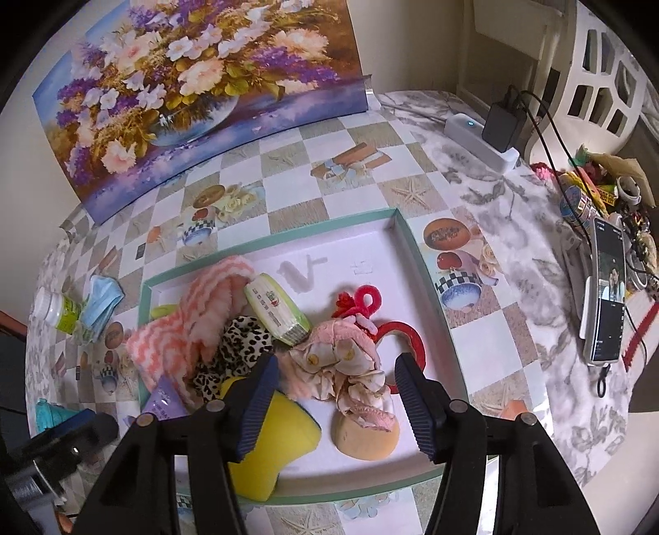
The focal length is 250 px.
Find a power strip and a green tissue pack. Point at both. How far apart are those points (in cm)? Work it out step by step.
Power strip: at (486, 140), depth: about 25.6 cm
Green tissue pack: at (276, 309), depth: about 16.3 cm
Gap in the image plane: about 33.0 cm
Depth gap = 25.6 - 16.3 = 9.3 cm
Distance = sqrt(gap in the image plane^2 + depth gap^2) = sqrt(33.0^2 + 9.3^2) = 34.3 cm
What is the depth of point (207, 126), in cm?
30.8
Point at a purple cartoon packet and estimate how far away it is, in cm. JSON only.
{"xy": [165, 401], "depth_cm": 16.2}
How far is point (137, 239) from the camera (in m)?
0.309
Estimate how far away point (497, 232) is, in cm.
23.7
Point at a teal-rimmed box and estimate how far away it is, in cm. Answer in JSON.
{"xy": [428, 284], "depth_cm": 20.2}
